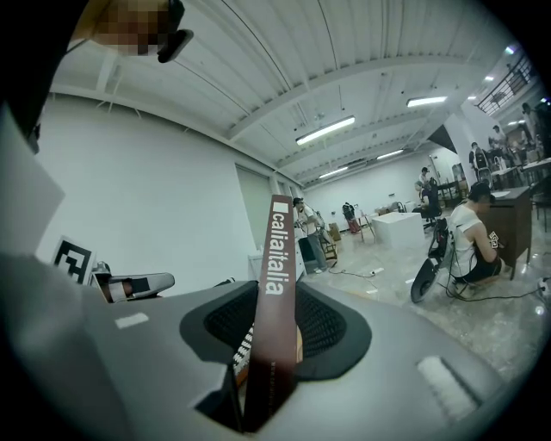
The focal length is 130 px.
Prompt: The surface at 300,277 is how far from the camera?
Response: I'd say 2.36 meters.

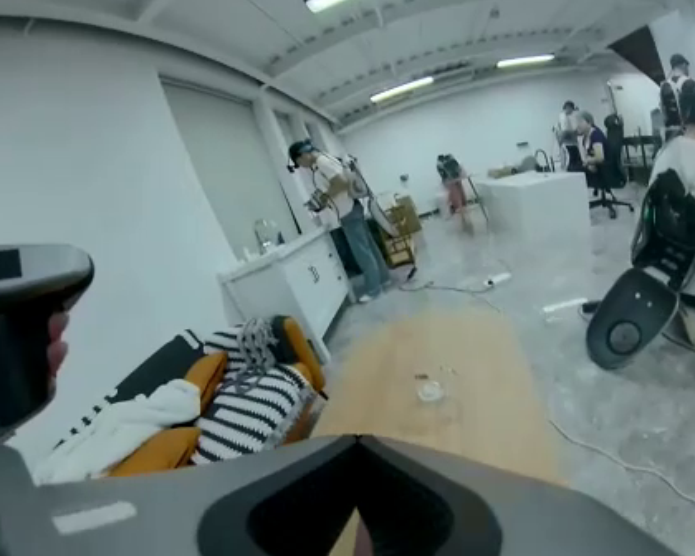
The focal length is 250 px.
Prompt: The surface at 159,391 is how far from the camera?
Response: I'd say 0.80 meters.

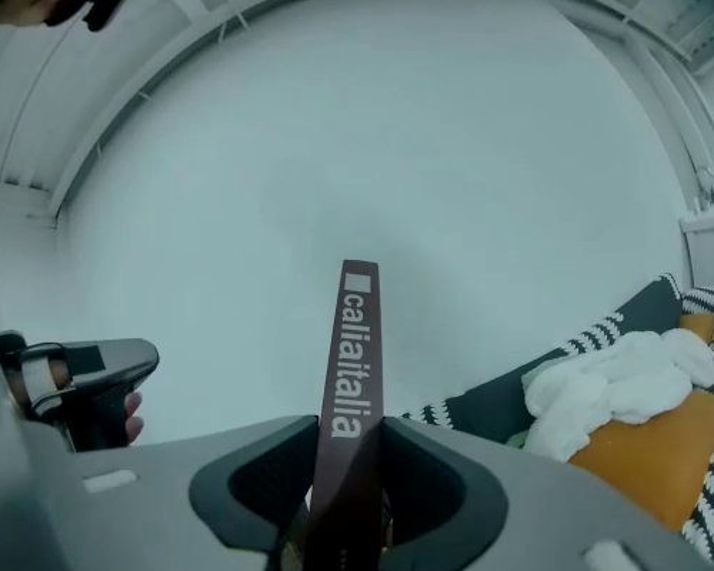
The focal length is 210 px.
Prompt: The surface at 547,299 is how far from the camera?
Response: I'd say 0.52 meters.

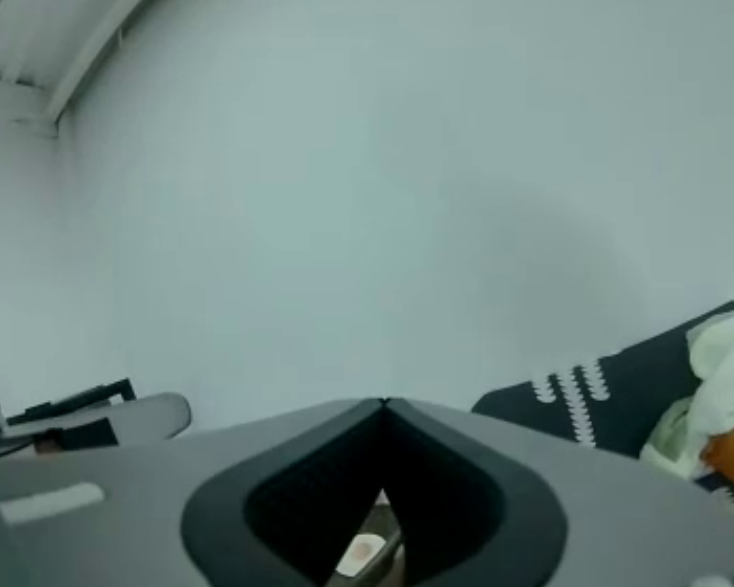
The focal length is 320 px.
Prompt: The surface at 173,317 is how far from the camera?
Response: I'd say 1.26 meters.

